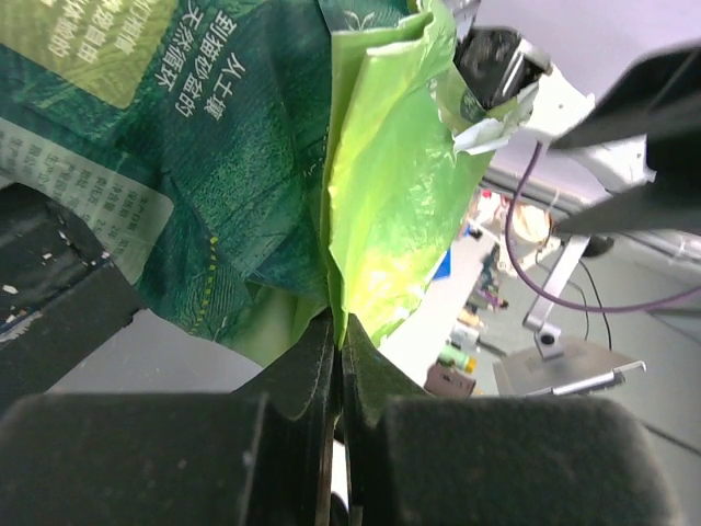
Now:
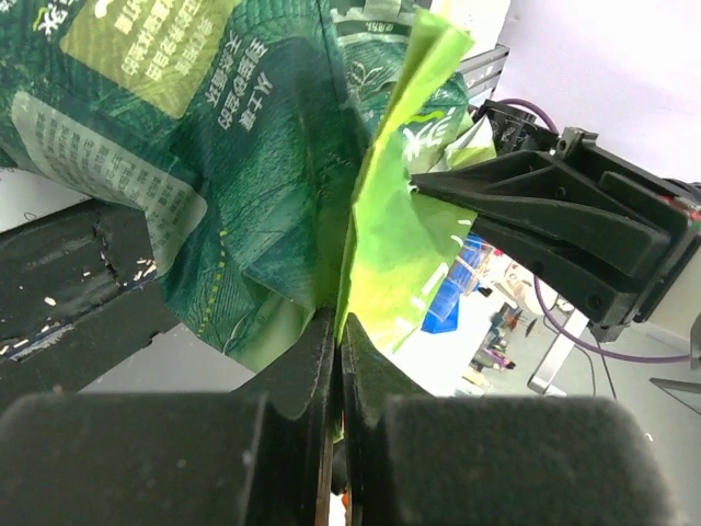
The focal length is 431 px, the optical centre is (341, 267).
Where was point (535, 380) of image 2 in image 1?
[529, 319]
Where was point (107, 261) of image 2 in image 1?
[69, 240]
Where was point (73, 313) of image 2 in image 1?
[40, 300]
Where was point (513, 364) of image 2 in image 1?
[506, 303]
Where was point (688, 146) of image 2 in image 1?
hidden
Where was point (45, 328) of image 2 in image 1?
[10, 318]
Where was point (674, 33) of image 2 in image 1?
out of view
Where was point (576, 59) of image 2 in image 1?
out of view
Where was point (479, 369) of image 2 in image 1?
[473, 311]
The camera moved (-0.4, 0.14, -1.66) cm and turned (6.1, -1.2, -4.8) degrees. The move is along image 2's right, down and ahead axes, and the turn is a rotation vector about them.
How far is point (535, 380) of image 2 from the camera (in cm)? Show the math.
Same point in image 1: (529, 319)
Lens distortion: small
With the camera's turn undone = (529, 319) rotated by (-6.1, 1.2, 4.8) degrees = (537, 384)
Parallax in y = 384 - 380 = 4 px, too small to triangulate
Depth by eye ≈ 80.9 cm
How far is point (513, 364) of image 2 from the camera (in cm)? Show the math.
Same point in image 1: (506, 303)
Lens distortion: small
With the camera's turn undone = (506, 303) rotated by (-6.1, 1.2, 4.8) degrees = (514, 365)
Parallax in x = 514 - 513 = 1 px, too small to triangulate
Depth by eye ≈ 312.1 cm
